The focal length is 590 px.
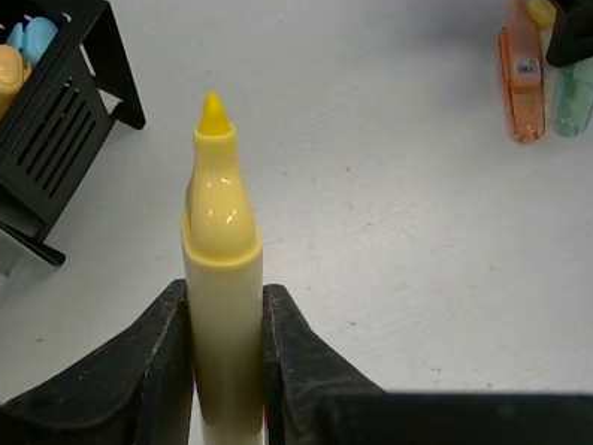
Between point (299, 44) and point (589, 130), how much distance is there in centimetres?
20.7

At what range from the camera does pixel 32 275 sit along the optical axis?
0.34 m

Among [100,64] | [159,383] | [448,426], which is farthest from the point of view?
[100,64]

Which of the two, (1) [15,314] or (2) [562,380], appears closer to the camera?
(1) [15,314]

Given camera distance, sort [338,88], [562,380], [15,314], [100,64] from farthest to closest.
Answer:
[338,88]
[562,380]
[15,314]
[100,64]

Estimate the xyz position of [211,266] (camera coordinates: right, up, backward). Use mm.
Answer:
(-15, -8, -104)

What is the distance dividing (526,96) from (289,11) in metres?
0.17

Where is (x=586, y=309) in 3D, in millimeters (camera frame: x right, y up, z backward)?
(182, -55, -380)

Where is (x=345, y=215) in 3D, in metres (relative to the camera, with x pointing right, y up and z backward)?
(0.031, 0.004, -0.378)

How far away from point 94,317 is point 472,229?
243 mm

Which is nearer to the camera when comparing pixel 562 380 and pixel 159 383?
pixel 159 383

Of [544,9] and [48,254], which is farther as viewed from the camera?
[544,9]

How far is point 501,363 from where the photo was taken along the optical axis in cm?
36.5

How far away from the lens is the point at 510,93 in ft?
1.34

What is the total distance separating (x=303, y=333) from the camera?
0.347 feet

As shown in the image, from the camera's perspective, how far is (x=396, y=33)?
0.42 meters

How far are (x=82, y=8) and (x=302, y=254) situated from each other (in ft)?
0.62

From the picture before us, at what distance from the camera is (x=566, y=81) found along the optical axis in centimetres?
41.0

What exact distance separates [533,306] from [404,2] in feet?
0.74

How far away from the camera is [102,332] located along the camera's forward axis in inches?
13.43

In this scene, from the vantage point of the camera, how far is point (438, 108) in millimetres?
406

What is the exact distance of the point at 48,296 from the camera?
34.3cm

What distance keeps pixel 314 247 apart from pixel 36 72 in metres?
0.19
